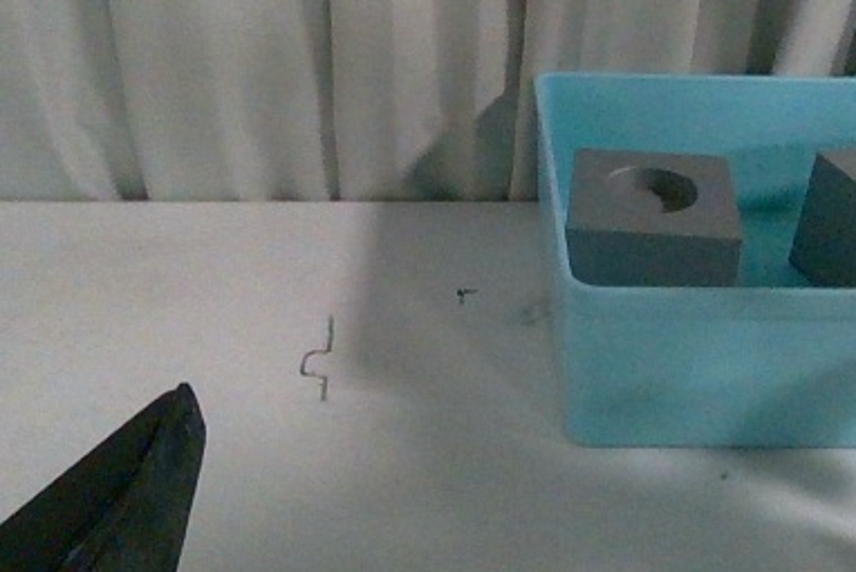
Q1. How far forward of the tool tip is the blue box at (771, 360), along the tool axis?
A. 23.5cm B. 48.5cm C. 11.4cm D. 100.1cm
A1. A

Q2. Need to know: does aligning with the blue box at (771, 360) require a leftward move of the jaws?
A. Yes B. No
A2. B

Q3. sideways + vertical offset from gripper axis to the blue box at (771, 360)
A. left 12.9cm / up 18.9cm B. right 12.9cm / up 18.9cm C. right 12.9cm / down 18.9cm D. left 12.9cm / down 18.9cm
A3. C

